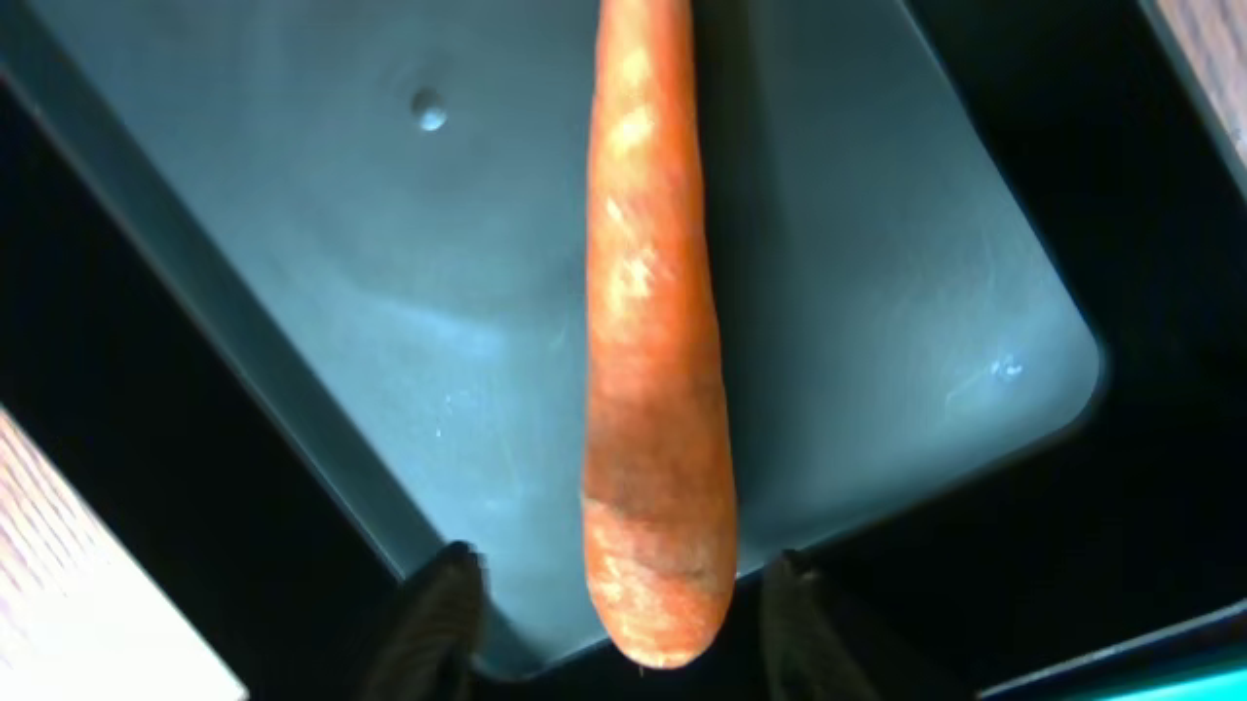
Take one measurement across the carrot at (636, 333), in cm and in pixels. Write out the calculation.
Actual size ≈ 2.3 cm
Opposite edges: (589, 333), (717, 333)
Apparent size = 717 - 589 = 128 px
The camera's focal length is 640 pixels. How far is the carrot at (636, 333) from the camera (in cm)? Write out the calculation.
Depth = focal length * actual size / apparent size = 640 * 2.3 / 128 = 11.5 cm
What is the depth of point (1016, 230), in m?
0.117
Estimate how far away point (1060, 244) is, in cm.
11.3
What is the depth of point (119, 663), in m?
0.205
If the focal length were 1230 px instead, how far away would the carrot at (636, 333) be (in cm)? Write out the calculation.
Depth = focal length * actual size / apparent size = 1230 * 2.3 / 128 = 22.1 cm
